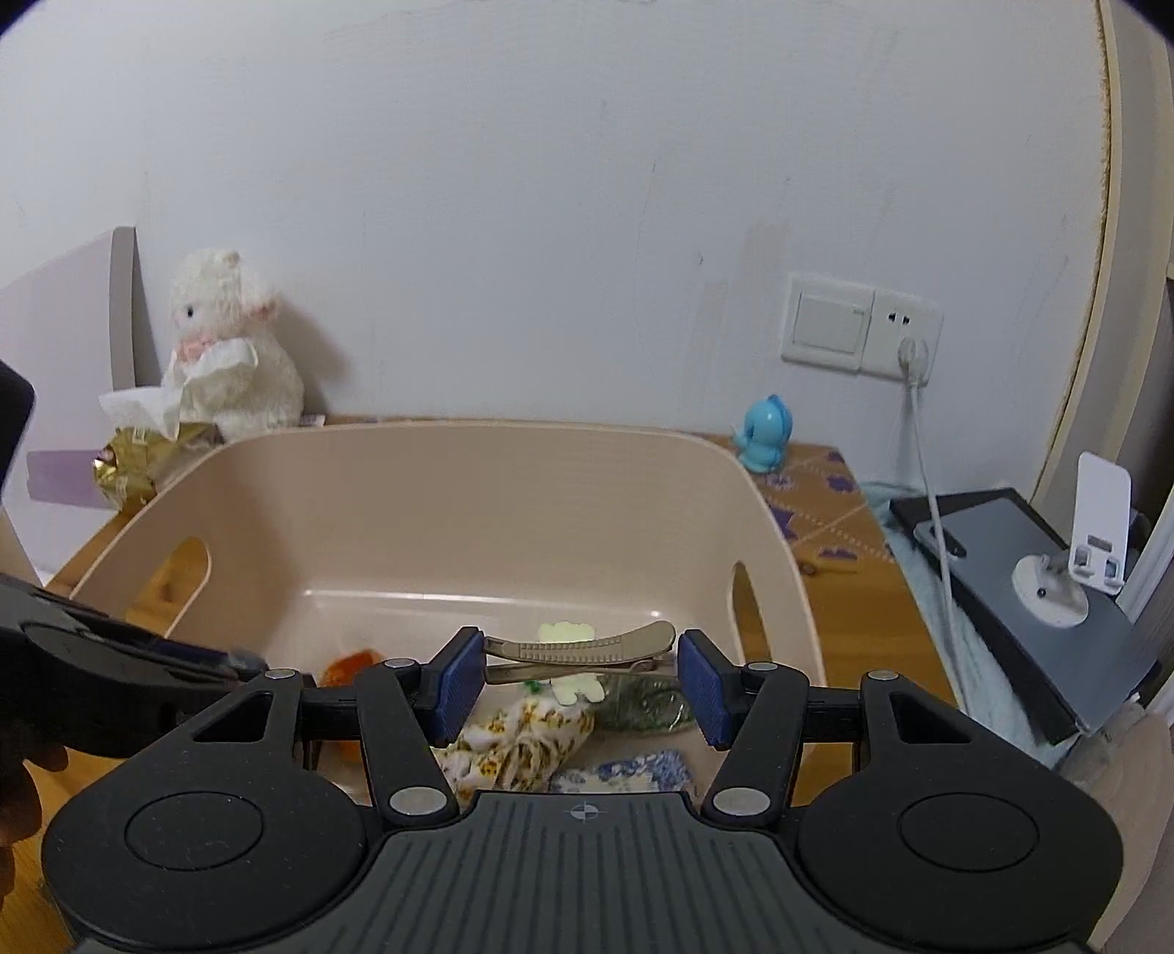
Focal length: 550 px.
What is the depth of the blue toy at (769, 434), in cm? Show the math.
Real span ≈ 4.6 cm
Opposite edges: (740, 427), (789, 440)
Span in the image = sqrt((789 - 740)^2 + (440 - 427)^2) = 51 px
Distance from the camera = focal length * real span / span in the image = 550 * 4.6 / 51 = 49.6 cm
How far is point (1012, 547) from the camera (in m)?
0.440
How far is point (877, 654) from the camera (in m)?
0.304
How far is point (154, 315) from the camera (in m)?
0.534
